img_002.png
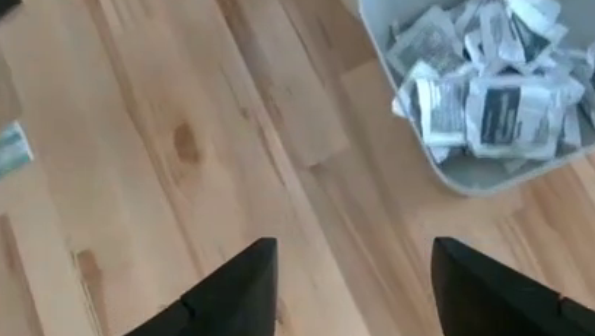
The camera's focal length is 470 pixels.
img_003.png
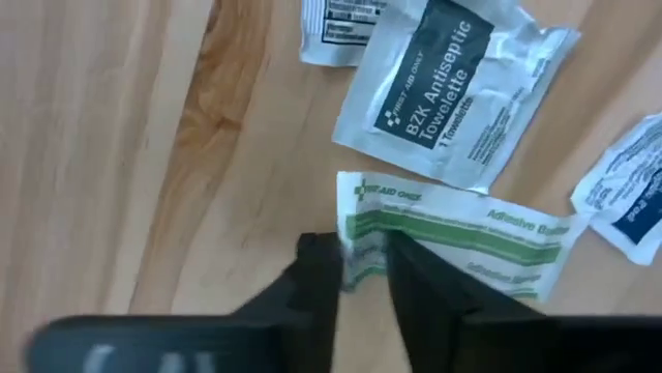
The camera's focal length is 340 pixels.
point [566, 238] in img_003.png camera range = 8.0cm
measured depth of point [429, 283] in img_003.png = 7.1cm
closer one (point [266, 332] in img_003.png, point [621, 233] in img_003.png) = Point [266, 332] in img_003.png
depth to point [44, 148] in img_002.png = 38.0cm
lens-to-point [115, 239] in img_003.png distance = 6.6cm
